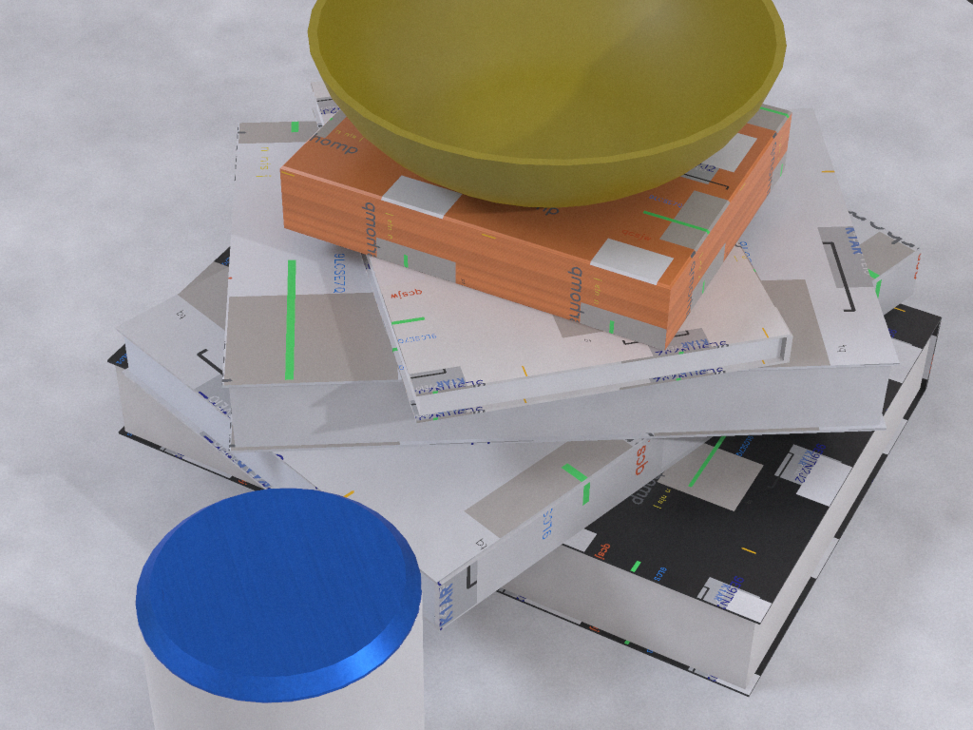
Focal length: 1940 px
At what distance from the camera does the bowl seen at (548, 88) appear?

25.5 inches

The surface at (789, 588) and the bowl seen at (548, 88): distance?

7.2 inches

Camera-to-surface at (468, 455) range?

24.2 inches

Distance from the surface at (98, 256) to the surface at (607, 349)?

10.7 inches

What's the camera's distance to the surface at (453, 70)?

25.6 inches

What's the range from the camera to the surface at (703, 115)?

24.5 inches

farther from camera: the surface at (607, 349) or the surface at (98, 256)?

The surface at (98, 256)

What's the distance from my viewpoint to the surface at (379, 329)?

24.3 inches

